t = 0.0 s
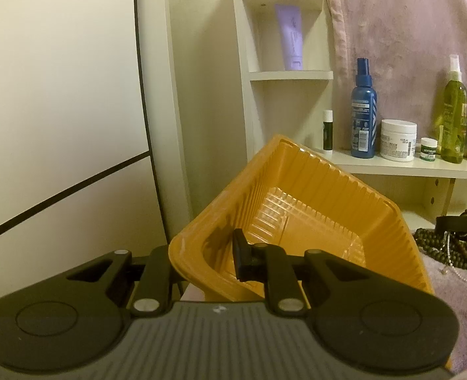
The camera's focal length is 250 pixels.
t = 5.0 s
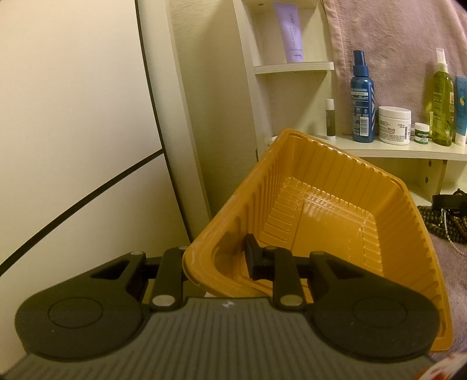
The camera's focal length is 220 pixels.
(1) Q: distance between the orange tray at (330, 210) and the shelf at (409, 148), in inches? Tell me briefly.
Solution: Around 7.4 inches.
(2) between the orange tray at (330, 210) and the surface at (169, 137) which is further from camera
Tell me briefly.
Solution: The surface at (169, 137), by depth.
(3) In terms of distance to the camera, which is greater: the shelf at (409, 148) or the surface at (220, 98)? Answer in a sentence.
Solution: The surface at (220, 98) sits farther back.
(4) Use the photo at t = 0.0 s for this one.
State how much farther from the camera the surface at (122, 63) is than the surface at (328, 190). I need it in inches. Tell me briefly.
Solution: About 2.1 inches.
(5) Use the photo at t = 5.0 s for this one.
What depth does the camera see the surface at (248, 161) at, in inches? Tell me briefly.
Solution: Looks like 18.5 inches.
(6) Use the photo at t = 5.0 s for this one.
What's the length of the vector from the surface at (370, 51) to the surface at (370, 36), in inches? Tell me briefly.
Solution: Straight line: 1.2 inches.
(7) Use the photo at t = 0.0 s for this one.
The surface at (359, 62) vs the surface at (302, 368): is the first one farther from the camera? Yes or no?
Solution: yes
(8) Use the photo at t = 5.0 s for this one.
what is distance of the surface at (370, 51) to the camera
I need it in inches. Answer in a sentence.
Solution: It's roughly 10.5 inches from the lens.
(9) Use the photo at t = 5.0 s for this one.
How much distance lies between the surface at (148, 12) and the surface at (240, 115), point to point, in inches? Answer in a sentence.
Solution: The distance is about 11.9 inches.
